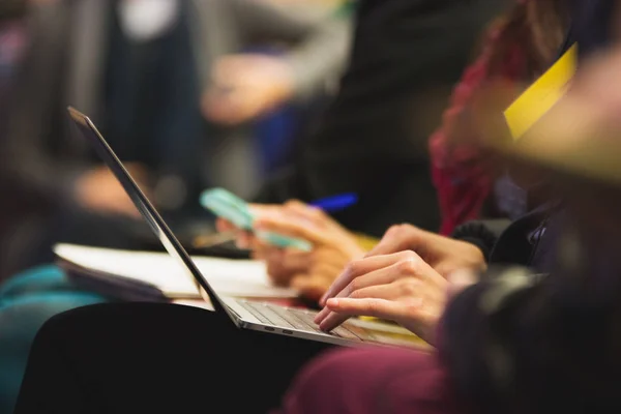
1. Is it the open notebook or pixel [610, 37] that's farther from the camera?
The open notebook is more distant.
2. Please report the distance between the lens and the yellow paper seen at [541, 94]. Answer in meters. A rough figure will do.
Looks like 1.1 metres.
3. Quick one: depth of the laptop keyboard in meters? A rough figure will do.
1.2 metres, roughly.
4. Check: the laptop nearer than 2.8 metres to camera? (yes/no)
yes
5. Estimate, in the real 3D scene, the distance from the yellow paper seen at [541, 94] to the open notebook seen at [164, 273]. Answer in meters. A rough figure will do.
My estimate is 0.5 metres.
6. Find the distance between pixel [525, 46] and the camera. Answer in meters. A rough figure will do.
1.6 metres.
7. Give an estimate of the distance between pixel [290, 227] and the laptop keyboard seen at [296, 320]. Answer in meters. A rough figure will do.
The distance is about 0.4 metres.
